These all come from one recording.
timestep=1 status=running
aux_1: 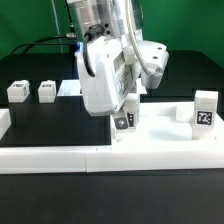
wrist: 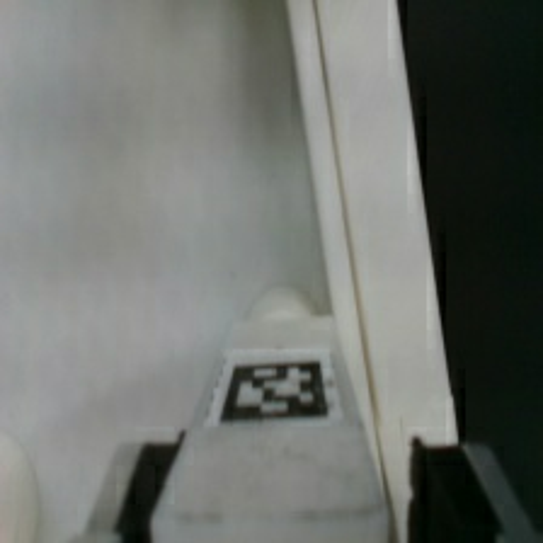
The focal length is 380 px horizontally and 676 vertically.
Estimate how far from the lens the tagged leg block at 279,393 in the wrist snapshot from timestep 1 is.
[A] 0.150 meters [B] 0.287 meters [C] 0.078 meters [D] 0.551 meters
C
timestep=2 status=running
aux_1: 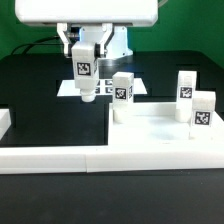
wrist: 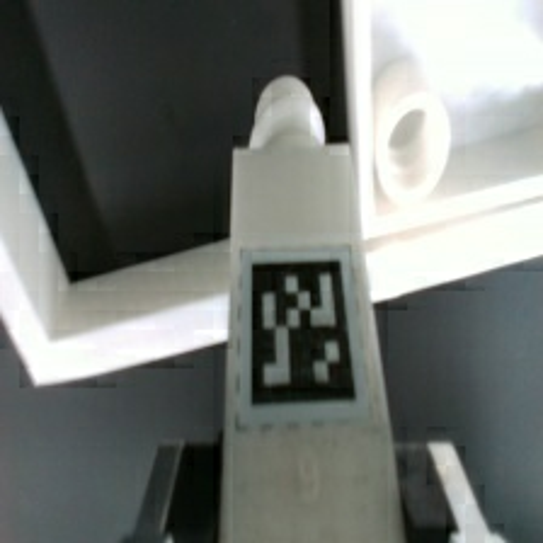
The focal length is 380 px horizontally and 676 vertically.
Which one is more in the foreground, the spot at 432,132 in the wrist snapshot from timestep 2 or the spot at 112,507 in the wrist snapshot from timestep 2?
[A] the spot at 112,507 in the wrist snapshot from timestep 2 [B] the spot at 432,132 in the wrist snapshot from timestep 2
B
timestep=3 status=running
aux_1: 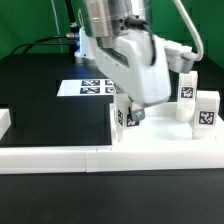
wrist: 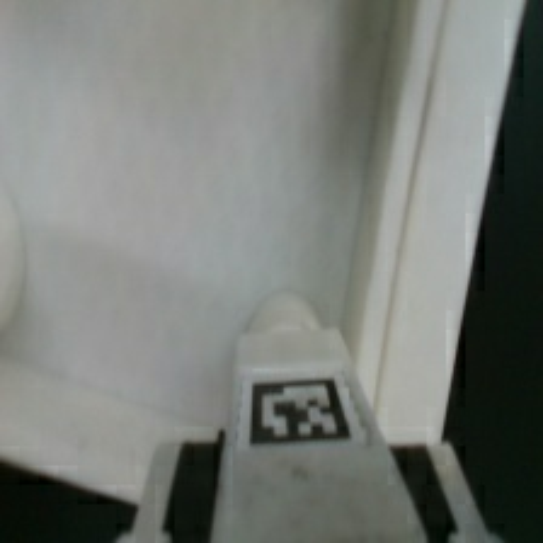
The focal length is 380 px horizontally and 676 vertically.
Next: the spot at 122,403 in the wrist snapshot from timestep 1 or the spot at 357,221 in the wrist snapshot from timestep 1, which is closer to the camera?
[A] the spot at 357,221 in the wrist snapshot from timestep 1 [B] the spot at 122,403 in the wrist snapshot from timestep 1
A
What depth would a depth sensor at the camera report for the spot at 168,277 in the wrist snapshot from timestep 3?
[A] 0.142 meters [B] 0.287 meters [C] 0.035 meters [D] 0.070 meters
A
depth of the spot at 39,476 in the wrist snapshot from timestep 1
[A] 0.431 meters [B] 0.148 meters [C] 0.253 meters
B
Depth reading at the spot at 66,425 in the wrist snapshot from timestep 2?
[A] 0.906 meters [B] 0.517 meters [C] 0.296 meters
C
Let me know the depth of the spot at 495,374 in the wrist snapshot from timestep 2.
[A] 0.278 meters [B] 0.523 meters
A
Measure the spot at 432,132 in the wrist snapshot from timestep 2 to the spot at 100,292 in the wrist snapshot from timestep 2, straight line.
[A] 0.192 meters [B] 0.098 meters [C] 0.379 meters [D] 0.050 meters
A
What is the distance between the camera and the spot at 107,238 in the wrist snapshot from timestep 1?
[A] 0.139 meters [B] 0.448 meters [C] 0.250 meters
A
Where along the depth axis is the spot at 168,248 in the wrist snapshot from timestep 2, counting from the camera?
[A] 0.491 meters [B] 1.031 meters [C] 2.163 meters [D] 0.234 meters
D
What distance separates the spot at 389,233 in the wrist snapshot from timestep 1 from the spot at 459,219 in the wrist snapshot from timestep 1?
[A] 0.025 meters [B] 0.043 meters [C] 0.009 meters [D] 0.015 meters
B
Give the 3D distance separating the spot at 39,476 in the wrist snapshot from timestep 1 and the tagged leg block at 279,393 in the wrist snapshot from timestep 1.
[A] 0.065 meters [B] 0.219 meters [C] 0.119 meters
C
